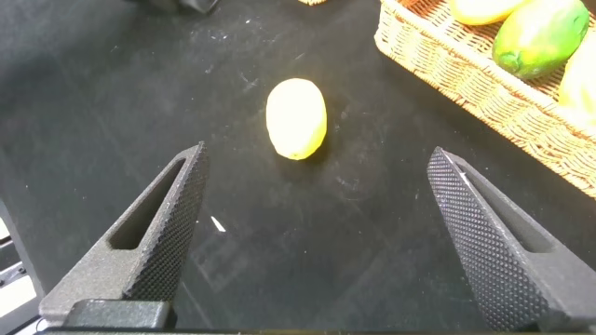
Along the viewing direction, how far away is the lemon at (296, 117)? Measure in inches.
Around 11.4 in.
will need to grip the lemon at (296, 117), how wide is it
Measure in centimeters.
That'd be about 6.1 cm.
